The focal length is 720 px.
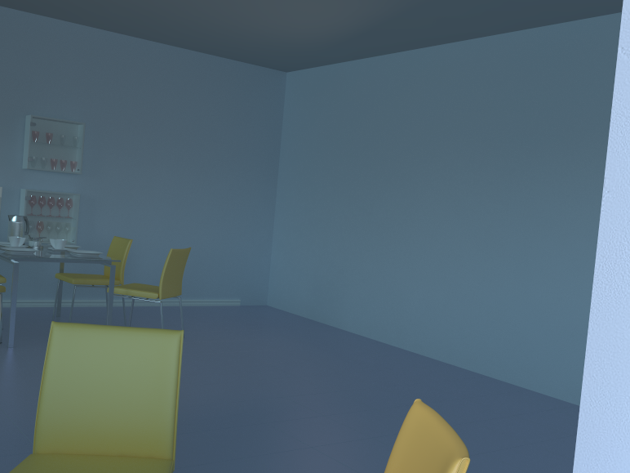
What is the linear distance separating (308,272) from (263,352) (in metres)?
1.99

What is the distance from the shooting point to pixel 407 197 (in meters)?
5.94

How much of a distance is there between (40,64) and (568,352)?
4.89m

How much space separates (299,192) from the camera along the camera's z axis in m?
7.41

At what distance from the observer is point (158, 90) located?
22.9ft

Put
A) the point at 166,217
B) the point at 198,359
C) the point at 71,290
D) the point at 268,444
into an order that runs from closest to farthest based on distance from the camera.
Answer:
the point at 268,444 < the point at 198,359 < the point at 71,290 < the point at 166,217

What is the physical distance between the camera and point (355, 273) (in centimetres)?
650

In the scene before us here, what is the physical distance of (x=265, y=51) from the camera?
22.4 ft

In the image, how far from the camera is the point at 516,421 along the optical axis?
154 inches

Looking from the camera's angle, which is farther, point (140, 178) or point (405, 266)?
point (140, 178)

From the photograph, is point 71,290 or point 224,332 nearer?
point 224,332

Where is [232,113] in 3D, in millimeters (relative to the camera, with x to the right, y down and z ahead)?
(-838, -1251, 7439)

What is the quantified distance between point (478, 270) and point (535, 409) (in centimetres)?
126

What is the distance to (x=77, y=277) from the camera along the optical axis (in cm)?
570

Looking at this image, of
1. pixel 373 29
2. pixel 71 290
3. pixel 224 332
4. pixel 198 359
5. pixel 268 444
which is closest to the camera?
pixel 268 444

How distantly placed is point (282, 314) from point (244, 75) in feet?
8.08

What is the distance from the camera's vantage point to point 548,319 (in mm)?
4644

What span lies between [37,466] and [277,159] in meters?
6.16

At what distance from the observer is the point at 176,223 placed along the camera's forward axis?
23.6 feet

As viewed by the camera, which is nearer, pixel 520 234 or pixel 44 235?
pixel 520 234

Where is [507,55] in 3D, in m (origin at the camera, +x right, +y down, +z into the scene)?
(1.42, -1.33, 5.28)

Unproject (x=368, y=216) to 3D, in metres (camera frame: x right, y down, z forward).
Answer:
(0.47, -0.17, 6.39)

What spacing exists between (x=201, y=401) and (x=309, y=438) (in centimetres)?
75
